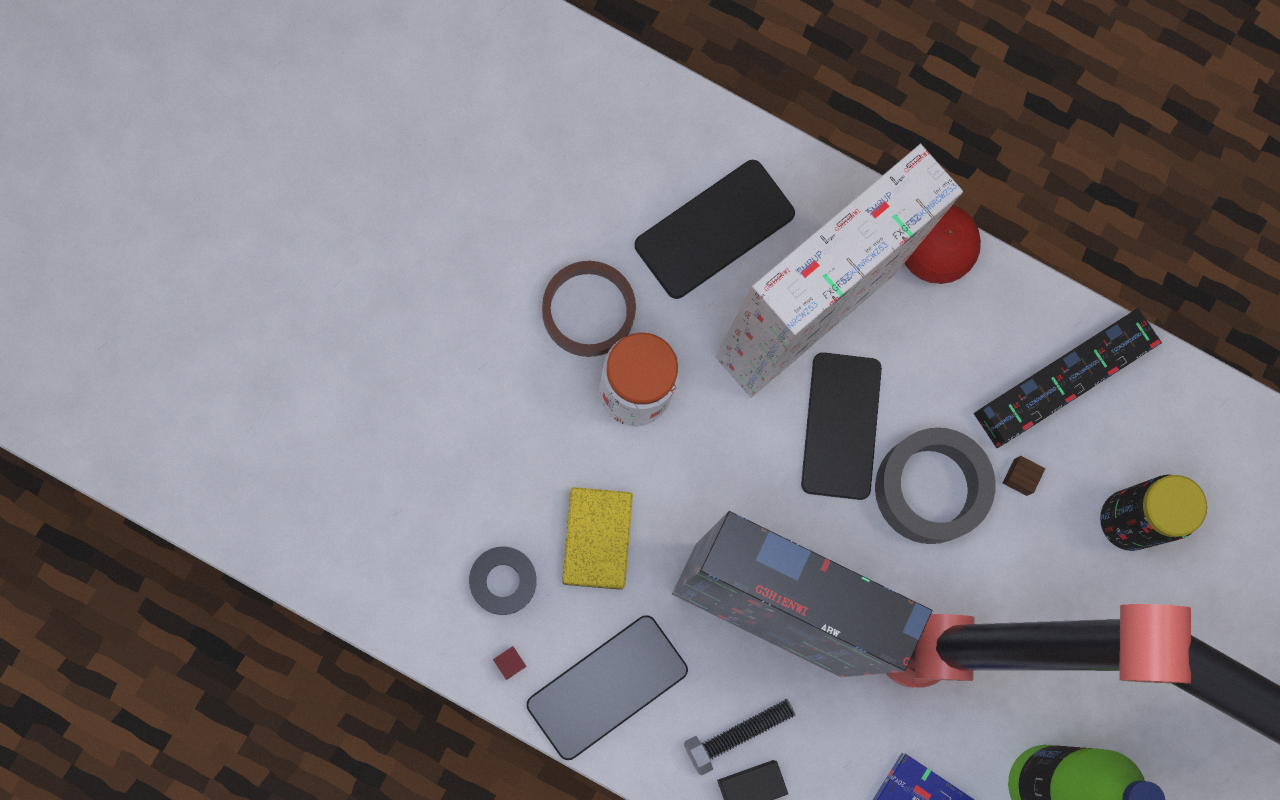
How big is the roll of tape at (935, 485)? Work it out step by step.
Real size ≈ 11.6 cm
Edge pixels: (893, 528), (977, 444)
Size in pixels = √((977 - 893)² + (528 - 444)²) = 119 px
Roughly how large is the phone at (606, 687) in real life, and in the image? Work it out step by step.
Real size ≈ 14.8 cm
Edge pixels: (544, 733), (670, 642)
Size in pixels = √((670 - 544)² + (733 - 642)²) = 155 px
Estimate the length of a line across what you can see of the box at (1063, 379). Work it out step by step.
Real size ≈ 19.6 cm
Edge pixels: (985, 430), (1149, 325)
Size in pixels = √((1149 - 985)² + (430 - 325)²) = 195 px
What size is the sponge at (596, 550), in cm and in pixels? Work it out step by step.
Real size ≈ 9.2 cm
Edge pixels: (593, 586), (602, 490)
Size in pixels = √((602 - 593)² + (586 - 490)²) = 96 px
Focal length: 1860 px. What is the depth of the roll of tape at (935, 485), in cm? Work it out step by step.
Depth = focal length × real size / size in pixels = 1860 × 11.6 / 119 = 181.3 cm
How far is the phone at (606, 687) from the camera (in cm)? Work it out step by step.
Depth = focal length × real size / size in pixels = 1860 × 14.8 / 155 = 177.6 cm
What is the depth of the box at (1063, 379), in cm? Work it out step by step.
Depth = focal length × real size / size in pixels = 1860 × 19.6 / 195 = 187.0 cm
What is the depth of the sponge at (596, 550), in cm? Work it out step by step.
Depth = focal length × real size / size in pixels = 1860 × 9.2 / 96 = 178.2 cm
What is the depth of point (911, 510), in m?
1.792
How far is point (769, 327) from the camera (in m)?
1.586
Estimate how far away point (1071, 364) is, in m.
1.834
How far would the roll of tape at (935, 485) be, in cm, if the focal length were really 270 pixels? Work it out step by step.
Depth = focal length × real size / size in pixels = 270 × 11.6 / 119 = 26.3 cm
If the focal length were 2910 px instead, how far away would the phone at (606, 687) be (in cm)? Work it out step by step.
Depth = focal length × real size / size in pixels = 2910 × 14.8 / 155 = 277.9 cm
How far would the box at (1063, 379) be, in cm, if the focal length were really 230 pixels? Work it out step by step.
Depth = focal length × real size / size in pixels = 230 × 19.6 / 195 = 23.1 cm
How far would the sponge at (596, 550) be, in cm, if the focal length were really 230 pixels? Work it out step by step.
Depth = focal length × real size / size in pixels = 230 × 9.2 / 96 = 22.0 cm
